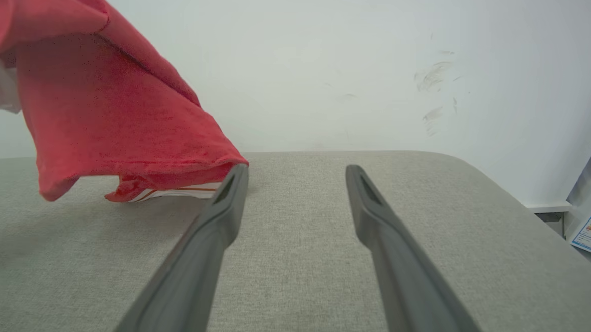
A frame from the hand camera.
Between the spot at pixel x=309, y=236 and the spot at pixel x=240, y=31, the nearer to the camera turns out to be the spot at pixel x=309, y=236.
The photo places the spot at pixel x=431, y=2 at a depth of 48 centimeters.
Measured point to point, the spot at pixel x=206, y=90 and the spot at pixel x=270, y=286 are 48 centimeters apart.
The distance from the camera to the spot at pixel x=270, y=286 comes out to 22 centimeters.
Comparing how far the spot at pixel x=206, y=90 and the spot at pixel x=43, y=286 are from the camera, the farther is the spot at pixel x=206, y=90.
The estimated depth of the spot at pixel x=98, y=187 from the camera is 35 centimeters.
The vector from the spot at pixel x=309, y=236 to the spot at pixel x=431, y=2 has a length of 53 centimeters.
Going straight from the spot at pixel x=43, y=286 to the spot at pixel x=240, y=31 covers 51 centimeters.
